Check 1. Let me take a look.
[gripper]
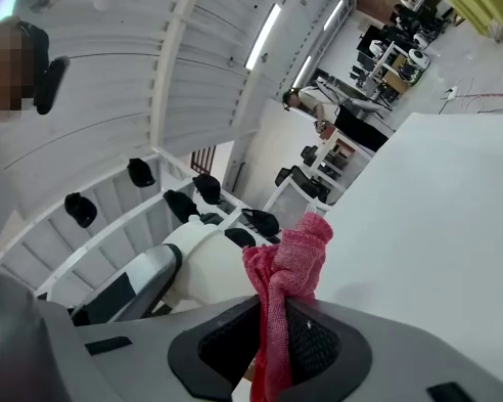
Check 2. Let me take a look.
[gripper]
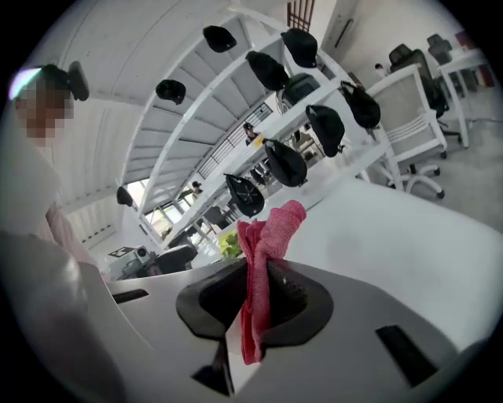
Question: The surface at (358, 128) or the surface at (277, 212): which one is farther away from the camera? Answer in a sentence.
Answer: The surface at (358, 128) is further.

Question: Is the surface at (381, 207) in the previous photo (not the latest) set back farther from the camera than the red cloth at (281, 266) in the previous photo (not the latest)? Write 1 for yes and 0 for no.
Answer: 1

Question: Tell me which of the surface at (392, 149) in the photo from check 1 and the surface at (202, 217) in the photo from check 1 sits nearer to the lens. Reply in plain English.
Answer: The surface at (392, 149) in the photo from check 1, I think.

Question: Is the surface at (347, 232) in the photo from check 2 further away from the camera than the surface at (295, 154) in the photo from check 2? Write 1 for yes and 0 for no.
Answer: 0

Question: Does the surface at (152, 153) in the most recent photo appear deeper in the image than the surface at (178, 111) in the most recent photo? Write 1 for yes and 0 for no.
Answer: 1

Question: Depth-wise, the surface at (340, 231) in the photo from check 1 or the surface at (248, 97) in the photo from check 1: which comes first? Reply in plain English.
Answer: The surface at (340, 231) in the photo from check 1, by the look of it.

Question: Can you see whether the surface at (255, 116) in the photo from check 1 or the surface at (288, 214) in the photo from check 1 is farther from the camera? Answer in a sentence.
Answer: I'd go with the surface at (255, 116) in the photo from check 1.

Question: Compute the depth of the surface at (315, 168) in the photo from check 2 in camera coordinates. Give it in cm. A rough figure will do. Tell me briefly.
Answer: Close to 98 cm.

